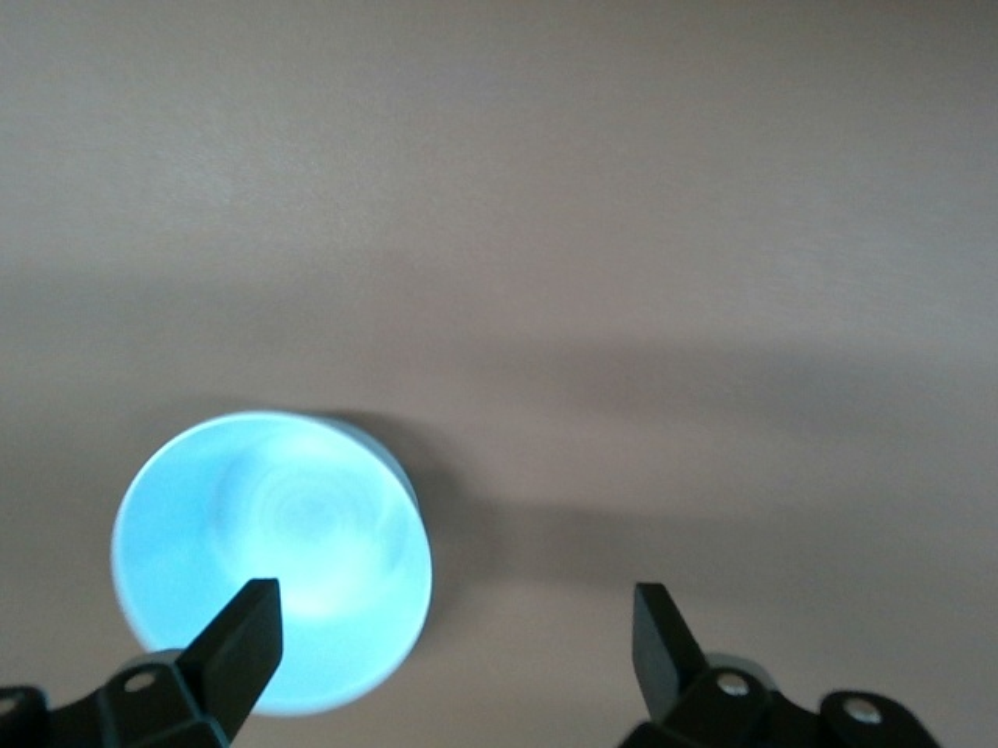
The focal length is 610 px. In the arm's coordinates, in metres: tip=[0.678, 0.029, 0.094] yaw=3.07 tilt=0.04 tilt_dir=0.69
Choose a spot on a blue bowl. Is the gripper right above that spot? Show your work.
Blue bowl: at (275, 561)
Going straight down, the gripper lands at: (481, 483)
Gap right in the picture ≈ -0.090 m
Gap up in the picture ≈ -0.033 m
Picture right, in the arm's axes = (cos(yaw), sin(yaw)) = (cos(3.07), sin(3.07)) = (-0.997, 0.072)
Picture up, in the arm's axes = (-sin(yaw), cos(yaw)) = (-0.072, -0.997)
Move = gap right · picture right + gap up · picture up = -0.090 · (-0.997, 0.072) + (-0.033) · (-0.072, -0.997) = (0.092, 0.026) m
Target = tip + move = (0.678, 0.029) + (0.092, 0.026) = (0.770, 0.055) m
Distance to move = √(0.092² + 0.026²) = 0.096 m
Lined up (within 0.02 m)? 0.096 ≥ 0.02, so no
